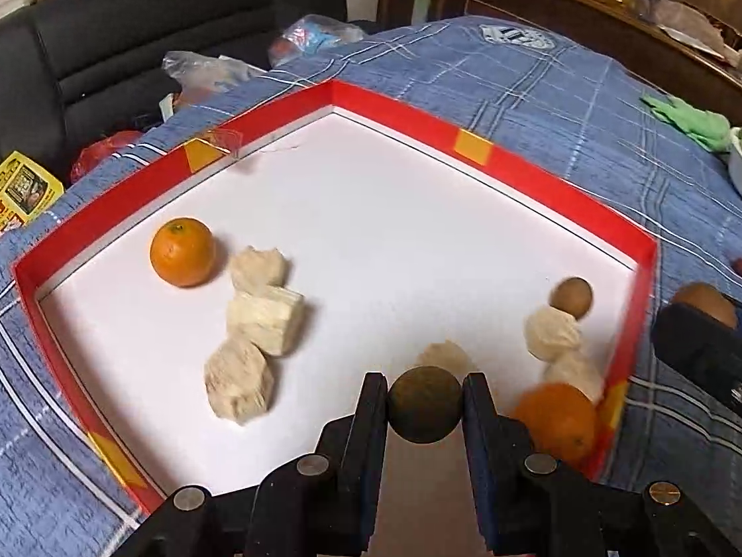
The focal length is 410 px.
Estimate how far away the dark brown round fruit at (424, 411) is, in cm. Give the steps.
Real size ≈ 2.2 cm
Endpoints: (424, 366), (424, 443)
Size in the image = 443 − 366 = 77 px
Depth = focal length × real size / size in the image = 410 × 2.2 / 77 = 11.7 cm
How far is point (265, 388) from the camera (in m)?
0.141
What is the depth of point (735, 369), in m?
0.077
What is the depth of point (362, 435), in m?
0.087
